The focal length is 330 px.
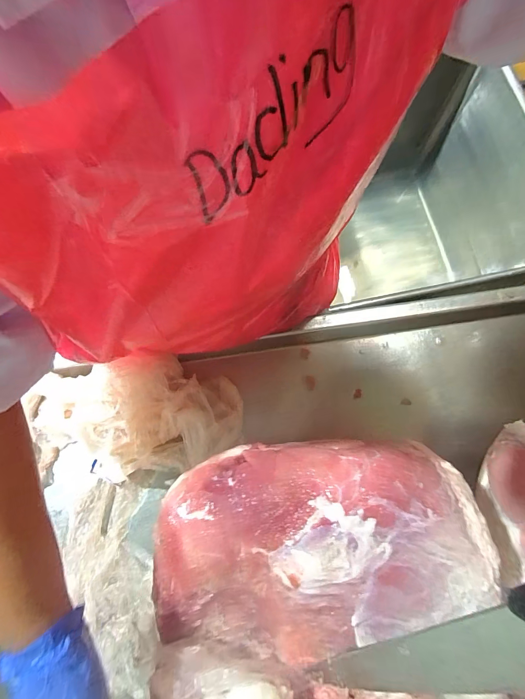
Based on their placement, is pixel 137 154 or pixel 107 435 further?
pixel 107 435

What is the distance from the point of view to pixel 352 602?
0.263 meters

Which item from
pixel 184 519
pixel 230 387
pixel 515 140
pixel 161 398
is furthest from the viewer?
pixel 515 140

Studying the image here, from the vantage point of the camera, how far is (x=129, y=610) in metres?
0.433

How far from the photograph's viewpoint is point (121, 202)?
12.9 cm

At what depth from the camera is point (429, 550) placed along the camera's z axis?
0.263 m

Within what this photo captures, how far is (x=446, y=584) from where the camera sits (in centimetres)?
25.7

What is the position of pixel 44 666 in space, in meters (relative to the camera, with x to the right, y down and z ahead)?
(-0.139, 0.203, 0.210)

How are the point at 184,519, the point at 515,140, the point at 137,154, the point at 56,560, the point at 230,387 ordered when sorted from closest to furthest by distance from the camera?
the point at 137,154, the point at 56,560, the point at 184,519, the point at 230,387, the point at 515,140

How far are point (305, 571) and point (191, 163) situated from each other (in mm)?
299

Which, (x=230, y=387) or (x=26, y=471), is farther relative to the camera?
(x=230, y=387)

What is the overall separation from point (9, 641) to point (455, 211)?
1.469 m

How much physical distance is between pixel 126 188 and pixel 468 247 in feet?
4.215

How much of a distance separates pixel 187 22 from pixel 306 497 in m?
0.303

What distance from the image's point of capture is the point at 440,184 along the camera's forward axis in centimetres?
124.6

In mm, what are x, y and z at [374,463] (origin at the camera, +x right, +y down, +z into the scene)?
(102, 104, 298)

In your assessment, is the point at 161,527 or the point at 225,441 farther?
the point at 225,441

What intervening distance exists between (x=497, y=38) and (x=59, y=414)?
57.2 centimetres

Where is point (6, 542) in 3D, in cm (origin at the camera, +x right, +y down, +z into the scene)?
(-17.4, 13.1, 22.3)

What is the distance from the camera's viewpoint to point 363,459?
0.303 metres

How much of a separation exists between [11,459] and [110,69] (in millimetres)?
264

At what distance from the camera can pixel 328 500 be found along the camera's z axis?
0.284 m

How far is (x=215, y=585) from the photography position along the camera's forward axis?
0.923 feet
